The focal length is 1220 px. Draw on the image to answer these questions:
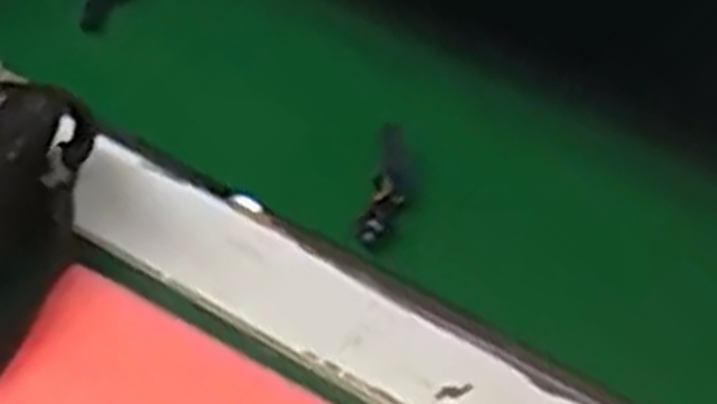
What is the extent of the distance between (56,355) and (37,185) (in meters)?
0.06

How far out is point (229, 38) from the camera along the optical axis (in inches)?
21.35

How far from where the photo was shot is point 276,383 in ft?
1.39

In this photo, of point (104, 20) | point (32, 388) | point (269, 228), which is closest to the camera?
point (32, 388)

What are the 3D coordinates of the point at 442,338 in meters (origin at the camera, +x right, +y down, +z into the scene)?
(0.030, 0.049, 0.439)

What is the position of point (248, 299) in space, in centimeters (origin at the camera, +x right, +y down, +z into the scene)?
(-4.0, 3.5, 44.3)

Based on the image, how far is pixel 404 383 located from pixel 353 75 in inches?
6.75

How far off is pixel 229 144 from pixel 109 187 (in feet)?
0.31

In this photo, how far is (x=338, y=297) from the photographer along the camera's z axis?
0.45 meters

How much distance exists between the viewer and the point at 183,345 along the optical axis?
426mm

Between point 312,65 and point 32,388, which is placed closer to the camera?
point 32,388

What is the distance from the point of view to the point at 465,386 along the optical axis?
42.8cm

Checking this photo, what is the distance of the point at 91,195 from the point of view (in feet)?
1.48

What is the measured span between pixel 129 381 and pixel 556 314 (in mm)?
199

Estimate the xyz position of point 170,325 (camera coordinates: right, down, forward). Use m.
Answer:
(-0.067, 0.044, 0.430)

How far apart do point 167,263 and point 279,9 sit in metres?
0.15

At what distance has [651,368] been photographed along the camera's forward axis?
52.6cm

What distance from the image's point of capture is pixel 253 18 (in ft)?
1.79

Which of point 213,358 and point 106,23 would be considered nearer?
point 213,358

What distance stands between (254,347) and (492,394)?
0.08 metres

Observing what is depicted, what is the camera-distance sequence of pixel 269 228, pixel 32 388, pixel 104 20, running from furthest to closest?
pixel 104 20
pixel 269 228
pixel 32 388

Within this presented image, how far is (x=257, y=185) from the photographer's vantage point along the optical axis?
53.6 cm

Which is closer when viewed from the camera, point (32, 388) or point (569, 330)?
point (32, 388)
